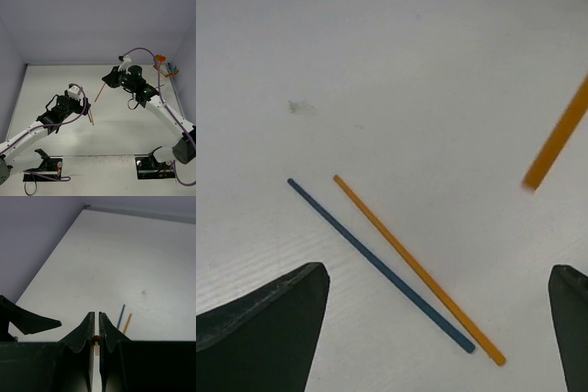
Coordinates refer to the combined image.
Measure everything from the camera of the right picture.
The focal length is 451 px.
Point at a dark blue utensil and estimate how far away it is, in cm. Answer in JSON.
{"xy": [379, 265], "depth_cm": 32.8}
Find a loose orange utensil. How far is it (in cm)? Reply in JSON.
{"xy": [419, 272], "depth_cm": 32.9}
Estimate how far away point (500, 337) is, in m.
0.33
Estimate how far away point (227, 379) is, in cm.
8.6
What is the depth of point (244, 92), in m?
0.36
